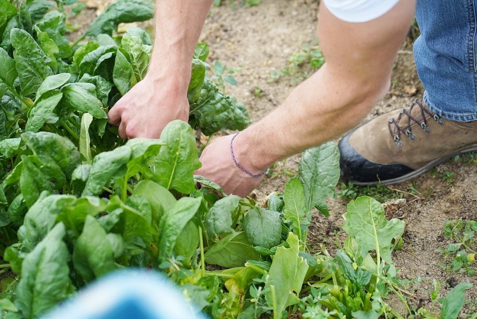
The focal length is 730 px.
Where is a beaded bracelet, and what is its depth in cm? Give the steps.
Pixel: (238, 164)
Edge pixels: (230, 140), (254, 176)
Size in pixels = √((254 − 230)² + (176 − 140)²) = 43 px
Actual size ≈ 6.4 cm
Depth = focal length × actual size / size in pixels = 730 × 6.4 / 43 = 108.7 cm
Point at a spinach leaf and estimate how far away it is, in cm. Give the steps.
Pixel: (319, 176)
Edge pixels: (308, 219), (324, 144)
Size in pixels = √((324 − 308)² + (219 − 144)²) = 77 px
Actual size ≈ 11.2 cm
Depth = focal length × actual size / size in pixels = 730 × 11.2 / 77 = 106.2 cm
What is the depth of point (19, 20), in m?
1.208
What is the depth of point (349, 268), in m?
0.944
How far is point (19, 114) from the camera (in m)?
1.100
